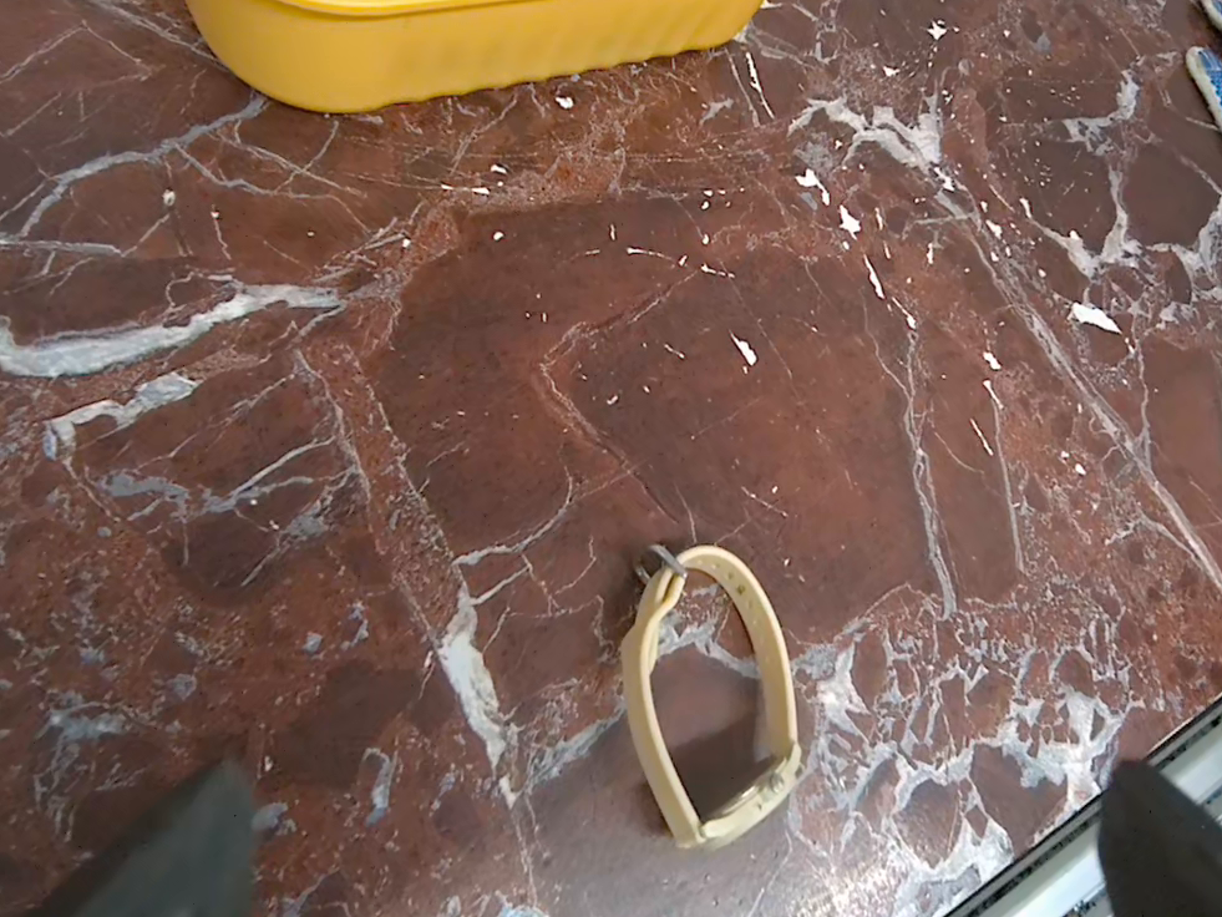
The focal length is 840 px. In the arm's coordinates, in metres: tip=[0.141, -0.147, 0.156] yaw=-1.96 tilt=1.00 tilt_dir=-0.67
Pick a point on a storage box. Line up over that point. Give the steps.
Storage box: at (476, 33)
Going straight down, the gripper lands at: (455, 801)
Offset right in the image ≈ -0.025 m (as if seen from straight overhead; perspective puts the point's pixel right of the landing spot)
Offset up in the image ≈ 0.201 m
Image right, in the arm's axes = (cos(yaw), sin(yaw)) = (cos(-1.96), sin(-1.96)) = (-0.379, -0.925)
Image up, in the arm's axes = (-sin(yaw), cos(yaw)) = (0.925, -0.379)
Move = offset right · image right + offset up · image up = -0.025 · (-0.379, -0.925) + 0.201 · (0.925, -0.379) = (0.195, -0.053) m
Goal = tip + move = (0.141, -0.147) + (0.195, -0.053) = (0.336, -0.200) m
Distance to move = √(0.195² + (-0.053)²) = 0.202 m
Lined up already (within 0.02 m)? 0.202 ≥ 0.02, so no
